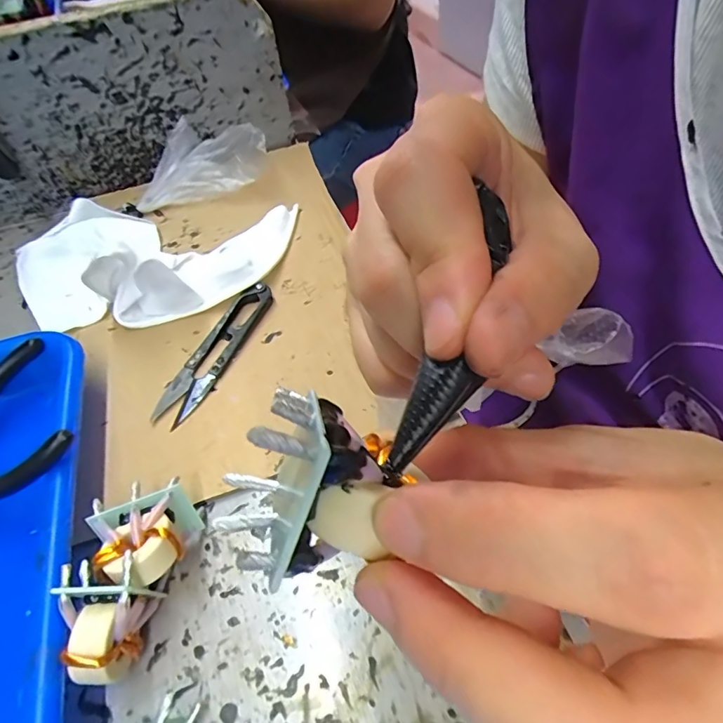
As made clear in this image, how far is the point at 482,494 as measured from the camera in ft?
0.239

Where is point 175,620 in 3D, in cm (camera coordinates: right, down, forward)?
(-7.5, 10.5, 19.3)

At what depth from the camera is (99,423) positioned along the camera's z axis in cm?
25.7

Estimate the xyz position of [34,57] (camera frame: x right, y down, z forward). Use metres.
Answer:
(-0.225, -0.208, 0.328)

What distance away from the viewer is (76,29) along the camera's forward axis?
325 millimetres

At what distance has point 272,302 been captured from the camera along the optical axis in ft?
0.979

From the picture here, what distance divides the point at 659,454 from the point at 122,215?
37.3 centimetres

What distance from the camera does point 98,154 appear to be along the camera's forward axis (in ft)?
1.252

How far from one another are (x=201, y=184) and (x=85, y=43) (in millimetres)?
113

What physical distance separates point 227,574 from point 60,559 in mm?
64

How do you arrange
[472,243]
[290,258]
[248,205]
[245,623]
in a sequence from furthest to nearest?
[248,205]
[290,258]
[245,623]
[472,243]

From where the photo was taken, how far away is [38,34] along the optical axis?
1.036 ft

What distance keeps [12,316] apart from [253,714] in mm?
295

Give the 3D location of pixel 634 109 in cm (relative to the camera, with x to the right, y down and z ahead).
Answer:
(10.7, -9.9, 18.7)

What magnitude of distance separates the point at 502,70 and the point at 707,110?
106mm

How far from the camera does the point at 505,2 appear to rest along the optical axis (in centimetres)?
22.3

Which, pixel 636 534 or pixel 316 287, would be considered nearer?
pixel 636 534

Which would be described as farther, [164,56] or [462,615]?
[164,56]

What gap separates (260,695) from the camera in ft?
0.571

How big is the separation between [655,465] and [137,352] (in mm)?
275

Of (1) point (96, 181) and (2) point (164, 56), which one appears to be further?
(1) point (96, 181)

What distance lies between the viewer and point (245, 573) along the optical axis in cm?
20.3

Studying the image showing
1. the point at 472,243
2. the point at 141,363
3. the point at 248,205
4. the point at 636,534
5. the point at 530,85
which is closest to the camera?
the point at 636,534
